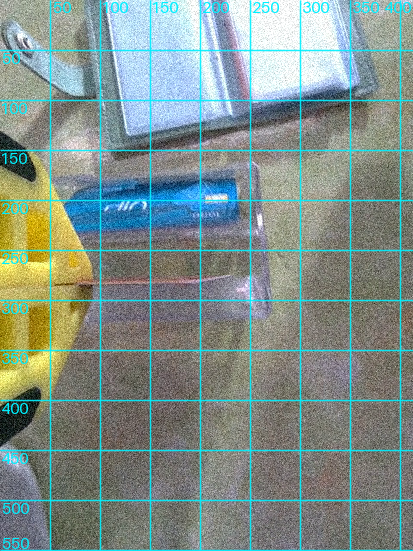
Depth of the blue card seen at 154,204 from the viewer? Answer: 157 millimetres
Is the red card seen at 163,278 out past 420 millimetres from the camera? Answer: no
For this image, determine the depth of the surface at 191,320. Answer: 182 millimetres
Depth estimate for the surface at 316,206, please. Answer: 185 millimetres
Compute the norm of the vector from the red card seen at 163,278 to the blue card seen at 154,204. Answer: 41 millimetres
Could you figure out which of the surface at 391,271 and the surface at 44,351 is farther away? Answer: the surface at 391,271
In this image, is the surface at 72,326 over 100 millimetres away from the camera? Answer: no
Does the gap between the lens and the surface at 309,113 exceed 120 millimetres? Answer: yes
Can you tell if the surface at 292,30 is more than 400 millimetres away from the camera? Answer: no
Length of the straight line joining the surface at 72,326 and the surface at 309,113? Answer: 182 millimetres
